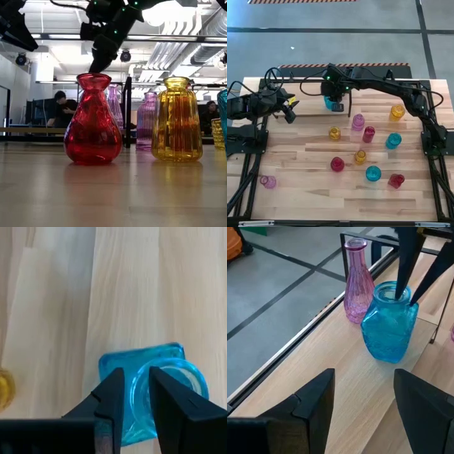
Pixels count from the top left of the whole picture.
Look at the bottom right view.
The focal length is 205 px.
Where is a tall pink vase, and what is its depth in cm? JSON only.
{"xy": [357, 280], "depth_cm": 33.9}
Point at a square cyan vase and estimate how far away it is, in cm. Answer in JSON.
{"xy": [390, 321], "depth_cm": 25.5}
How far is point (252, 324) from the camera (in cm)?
175.7
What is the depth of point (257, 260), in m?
2.447
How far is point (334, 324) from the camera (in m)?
0.404
